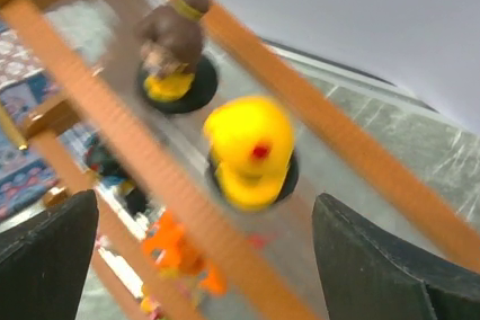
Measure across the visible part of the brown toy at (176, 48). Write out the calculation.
Actual size ≈ 2.9 cm
Edge pixels: (141, 50), (202, 48)
Size in pixels = sqrt((202 - 141)^2 + (50 - 48)^2) = 61 px
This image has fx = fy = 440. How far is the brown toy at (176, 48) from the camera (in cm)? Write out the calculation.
Depth = focal length * actual size / size in pixels = 440 * 2.9 / 61 = 20.9 cm
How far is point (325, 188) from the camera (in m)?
0.224
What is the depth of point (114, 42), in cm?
26.6
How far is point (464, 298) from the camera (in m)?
0.060
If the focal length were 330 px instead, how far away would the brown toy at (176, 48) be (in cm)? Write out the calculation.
Depth = focal length * actual size / size in pixels = 330 * 2.9 / 61 = 15.7 cm
